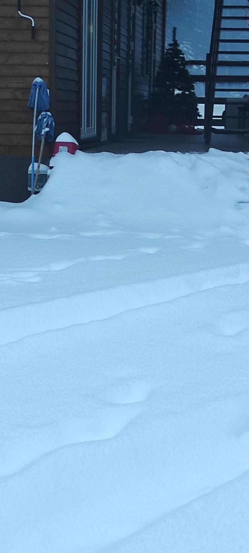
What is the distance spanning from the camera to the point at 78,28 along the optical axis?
6.47m

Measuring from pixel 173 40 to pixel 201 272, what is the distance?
12.7m

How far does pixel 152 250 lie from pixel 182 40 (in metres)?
16.0

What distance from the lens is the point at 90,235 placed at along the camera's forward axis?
409 cm

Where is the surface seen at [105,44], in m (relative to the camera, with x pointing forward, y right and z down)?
(8.90, -0.25, -3.06)

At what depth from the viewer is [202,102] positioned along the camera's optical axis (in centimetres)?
1553

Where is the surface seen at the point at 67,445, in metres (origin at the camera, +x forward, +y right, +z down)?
(1.52, -0.13, 0.38)

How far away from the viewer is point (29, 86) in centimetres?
557

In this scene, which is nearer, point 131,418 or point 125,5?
point 131,418

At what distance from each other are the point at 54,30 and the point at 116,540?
16.1 feet

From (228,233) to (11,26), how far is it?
8.60 feet

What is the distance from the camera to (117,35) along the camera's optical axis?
9.93m

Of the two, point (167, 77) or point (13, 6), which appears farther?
point (167, 77)

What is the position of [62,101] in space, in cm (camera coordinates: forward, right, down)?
(593, -55, -154)

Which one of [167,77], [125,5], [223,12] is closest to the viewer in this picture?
[125,5]

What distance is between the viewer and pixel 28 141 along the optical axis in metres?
5.69

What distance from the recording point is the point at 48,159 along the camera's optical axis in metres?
5.77

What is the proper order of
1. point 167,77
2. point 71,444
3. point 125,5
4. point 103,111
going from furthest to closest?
point 167,77
point 125,5
point 103,111
point 71,444

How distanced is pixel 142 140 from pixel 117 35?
158 centimetres

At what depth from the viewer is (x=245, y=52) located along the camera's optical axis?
30.0 ft

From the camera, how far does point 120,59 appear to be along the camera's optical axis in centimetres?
1043

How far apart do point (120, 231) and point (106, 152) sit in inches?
80.7
